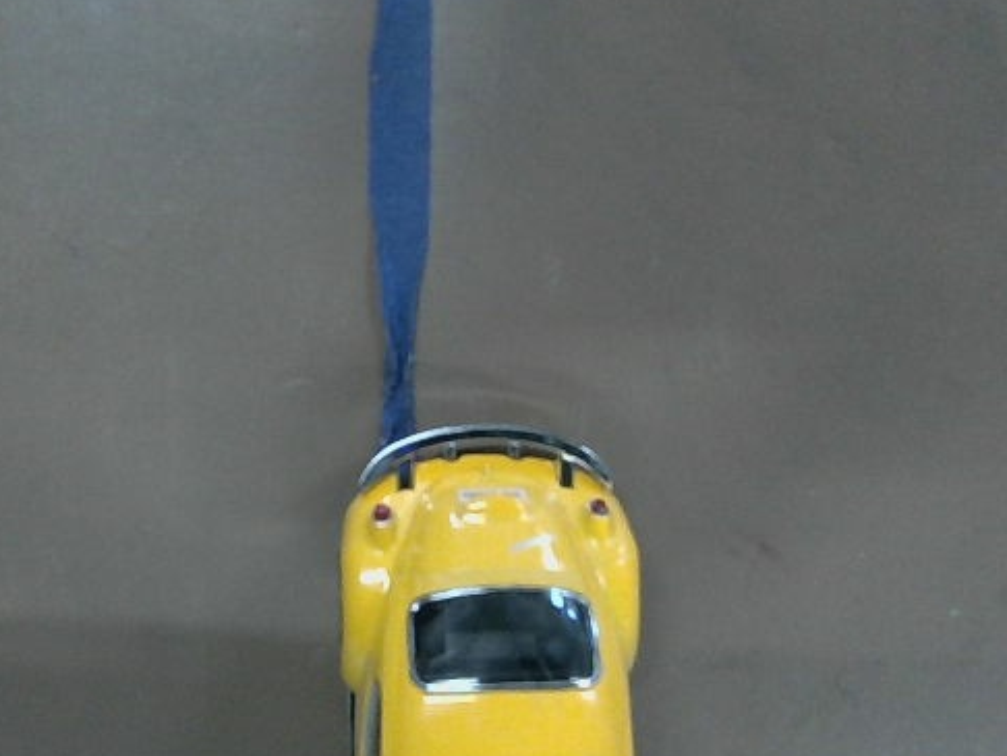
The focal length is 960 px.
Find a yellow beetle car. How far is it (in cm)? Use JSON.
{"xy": [487, 537], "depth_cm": 14.1}
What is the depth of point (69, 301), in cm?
16.1
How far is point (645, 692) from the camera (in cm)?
17.8
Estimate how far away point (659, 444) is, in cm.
17.0
